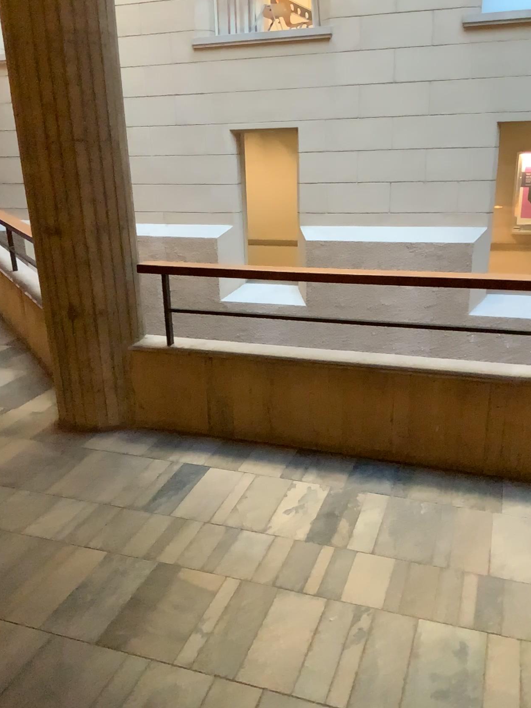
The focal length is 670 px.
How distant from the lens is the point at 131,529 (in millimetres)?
2806

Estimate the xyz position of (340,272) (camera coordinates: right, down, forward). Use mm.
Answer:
(353, -381, 3167)

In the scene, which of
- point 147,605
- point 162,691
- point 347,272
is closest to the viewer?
point 162,691

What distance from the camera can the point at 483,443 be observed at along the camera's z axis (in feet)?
10.4

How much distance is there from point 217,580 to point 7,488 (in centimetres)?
125

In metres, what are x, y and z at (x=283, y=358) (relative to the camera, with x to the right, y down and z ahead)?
(0.09, 0.02, 3.40)

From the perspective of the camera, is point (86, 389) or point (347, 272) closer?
point (347, 272)

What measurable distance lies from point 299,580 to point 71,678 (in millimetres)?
854

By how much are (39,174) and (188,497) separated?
1.74 meters

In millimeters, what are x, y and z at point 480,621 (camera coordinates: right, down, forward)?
(714, 890, 2240)

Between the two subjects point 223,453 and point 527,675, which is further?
point 223,453

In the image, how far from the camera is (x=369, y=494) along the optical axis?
9.99 feet

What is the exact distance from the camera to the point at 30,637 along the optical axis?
7.25 feet

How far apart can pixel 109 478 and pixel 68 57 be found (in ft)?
6.50

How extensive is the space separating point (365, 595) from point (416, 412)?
1100 millimetres

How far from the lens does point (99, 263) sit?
3.48 m

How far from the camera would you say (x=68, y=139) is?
3.22 meters

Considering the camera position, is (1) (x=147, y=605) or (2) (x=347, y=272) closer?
(1) (x=147, y=605)

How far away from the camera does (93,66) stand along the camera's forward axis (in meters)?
3.22

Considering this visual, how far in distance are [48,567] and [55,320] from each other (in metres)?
1.38

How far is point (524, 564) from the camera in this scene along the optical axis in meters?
2.51

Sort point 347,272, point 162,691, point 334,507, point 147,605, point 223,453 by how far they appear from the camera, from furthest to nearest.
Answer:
point 223,453
point 347,272
point 334,507
point 147,605
point 162,691

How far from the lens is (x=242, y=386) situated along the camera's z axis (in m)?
3.52
